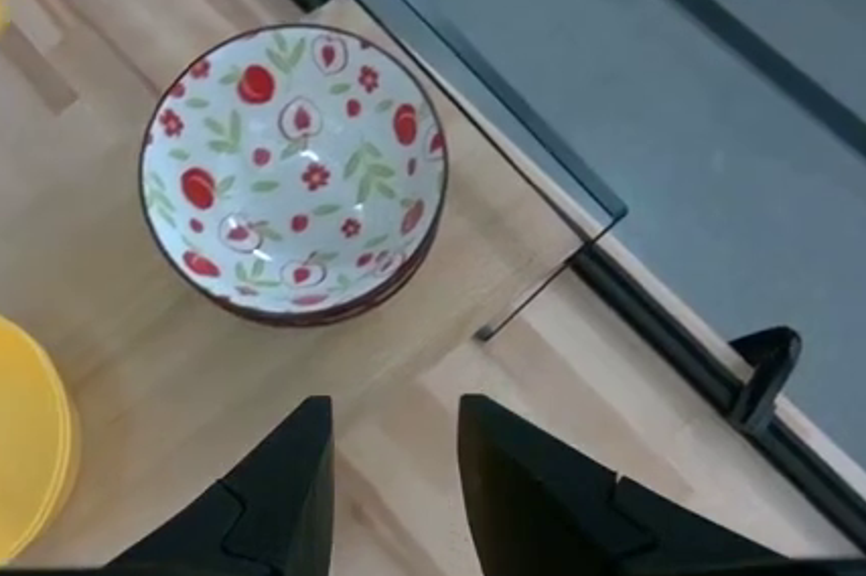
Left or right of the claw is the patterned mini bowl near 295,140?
It's left for the patterned mini bowl near 295,140.
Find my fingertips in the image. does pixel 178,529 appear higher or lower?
In the image, pixel 178,529 appears lower than the fingertips.
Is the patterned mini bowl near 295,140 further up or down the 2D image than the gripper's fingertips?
In the 2D image, the patterned mini bowl near 295,140 appears further up.
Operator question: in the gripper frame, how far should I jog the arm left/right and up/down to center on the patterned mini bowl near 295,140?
It's 35 millimetres left and 26 millimetres up in the gripper's frame.
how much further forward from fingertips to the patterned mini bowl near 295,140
Estimated 214 millimetres.
